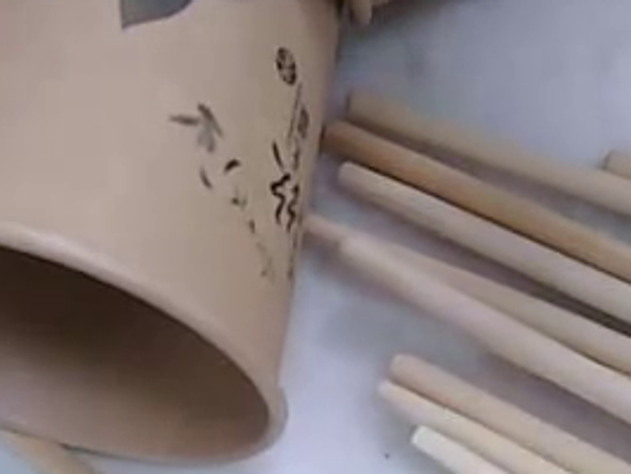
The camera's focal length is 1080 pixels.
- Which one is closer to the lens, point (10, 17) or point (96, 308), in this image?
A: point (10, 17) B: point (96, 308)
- A
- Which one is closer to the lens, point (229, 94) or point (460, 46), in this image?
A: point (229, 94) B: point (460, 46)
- A
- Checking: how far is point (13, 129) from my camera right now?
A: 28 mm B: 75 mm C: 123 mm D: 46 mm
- C
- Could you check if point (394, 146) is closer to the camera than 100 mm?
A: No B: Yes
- A
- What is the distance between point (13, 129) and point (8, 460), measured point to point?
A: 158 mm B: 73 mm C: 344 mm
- B
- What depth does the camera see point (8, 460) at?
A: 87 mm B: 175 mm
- B
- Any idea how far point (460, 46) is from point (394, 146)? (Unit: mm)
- 20 mm.
